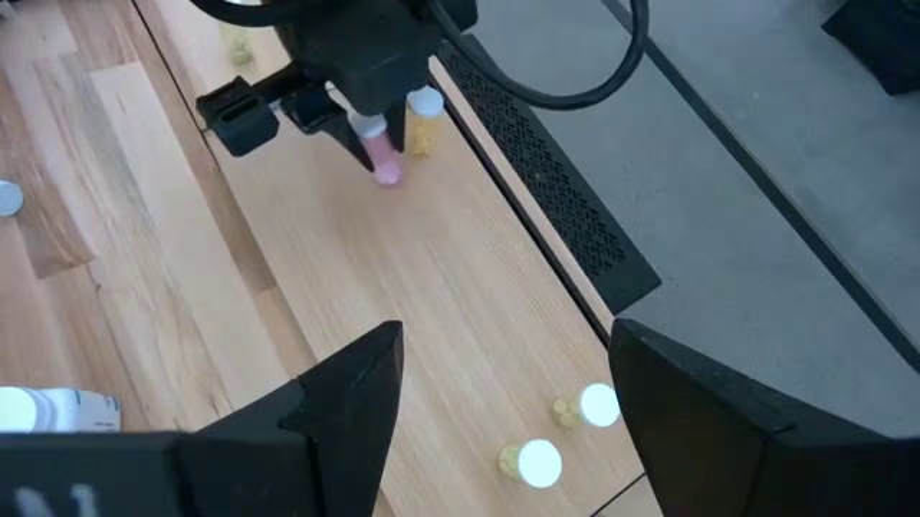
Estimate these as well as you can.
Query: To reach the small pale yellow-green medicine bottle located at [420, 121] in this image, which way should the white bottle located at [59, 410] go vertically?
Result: up
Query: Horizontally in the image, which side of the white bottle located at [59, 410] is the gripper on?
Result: right
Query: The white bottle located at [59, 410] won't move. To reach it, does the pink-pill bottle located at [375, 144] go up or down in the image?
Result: down
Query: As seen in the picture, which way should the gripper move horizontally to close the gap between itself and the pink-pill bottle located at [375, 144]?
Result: left
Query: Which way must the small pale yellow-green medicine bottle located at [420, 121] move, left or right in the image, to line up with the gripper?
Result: right
